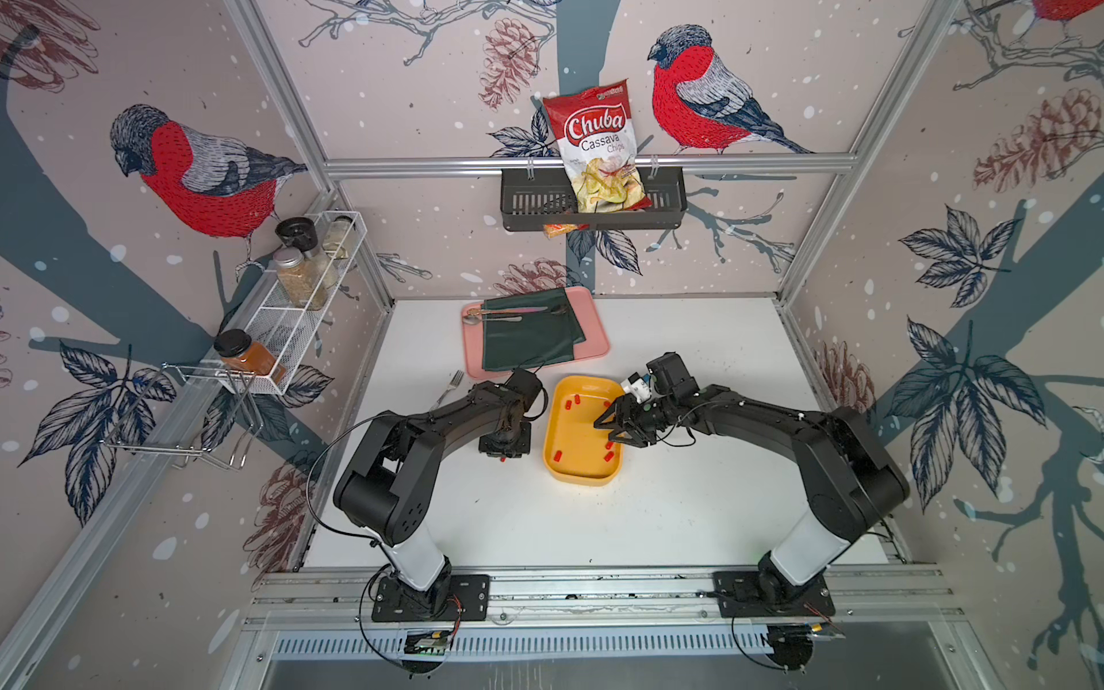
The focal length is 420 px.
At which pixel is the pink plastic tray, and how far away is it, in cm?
(585, 302), 121.6 cm
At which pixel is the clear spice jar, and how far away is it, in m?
(337, 237), 0.862 m
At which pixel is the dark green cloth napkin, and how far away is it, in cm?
(518, 341), 113.4 cm
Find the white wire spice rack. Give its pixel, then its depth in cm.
(312, 261), 77.1 cm
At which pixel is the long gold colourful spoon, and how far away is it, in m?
(471, 311), 1.192 m
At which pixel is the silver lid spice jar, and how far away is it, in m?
(301, 286), 0.736 m
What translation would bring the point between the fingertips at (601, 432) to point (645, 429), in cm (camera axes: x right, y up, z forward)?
7.7, 2.3, -7.2
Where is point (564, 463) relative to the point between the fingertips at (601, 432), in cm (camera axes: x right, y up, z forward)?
-7.8, -7.7, 3.8
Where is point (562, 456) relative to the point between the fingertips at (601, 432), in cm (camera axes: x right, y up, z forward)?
-8.2, -6.7, 5.0
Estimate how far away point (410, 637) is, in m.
0.719
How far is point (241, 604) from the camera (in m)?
0.742
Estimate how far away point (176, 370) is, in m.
0.603
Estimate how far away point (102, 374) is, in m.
0.525
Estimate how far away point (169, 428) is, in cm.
56.9
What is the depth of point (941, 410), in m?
0.762
